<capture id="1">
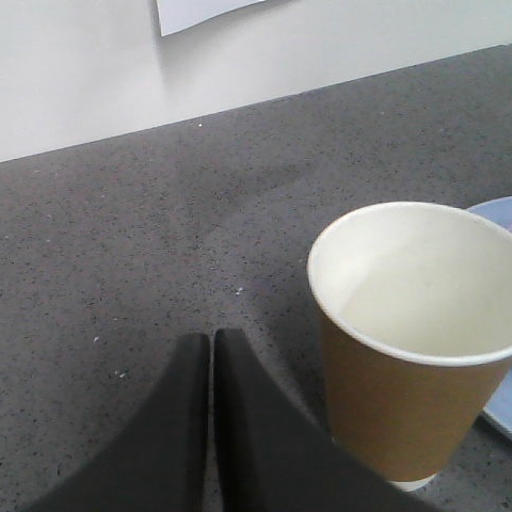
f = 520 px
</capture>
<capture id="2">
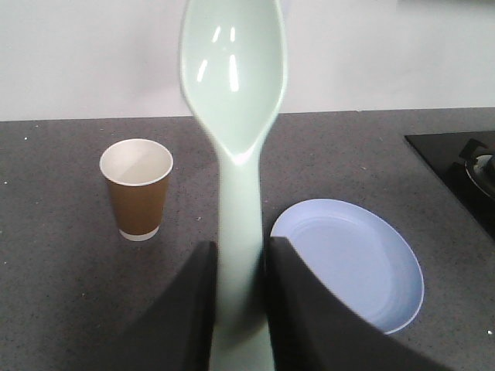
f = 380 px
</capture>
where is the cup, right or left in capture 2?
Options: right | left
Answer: left
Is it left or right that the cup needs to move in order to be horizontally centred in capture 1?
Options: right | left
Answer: left
